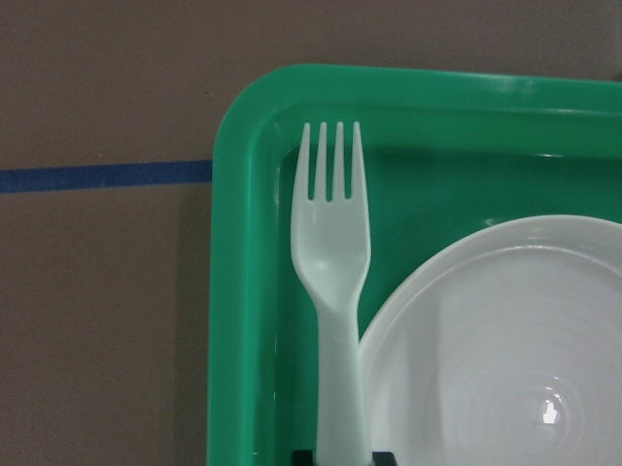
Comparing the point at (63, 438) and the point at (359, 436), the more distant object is the point at (63, 438).
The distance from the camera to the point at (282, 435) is 19.6cm.
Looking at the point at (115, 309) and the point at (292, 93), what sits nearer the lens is the point at (292, 93).
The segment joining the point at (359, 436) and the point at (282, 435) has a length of 7.1cm.
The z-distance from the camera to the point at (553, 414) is 20.0cm.
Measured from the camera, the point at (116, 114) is 19.1cm away.
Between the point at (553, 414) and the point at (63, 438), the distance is 21.3cm.
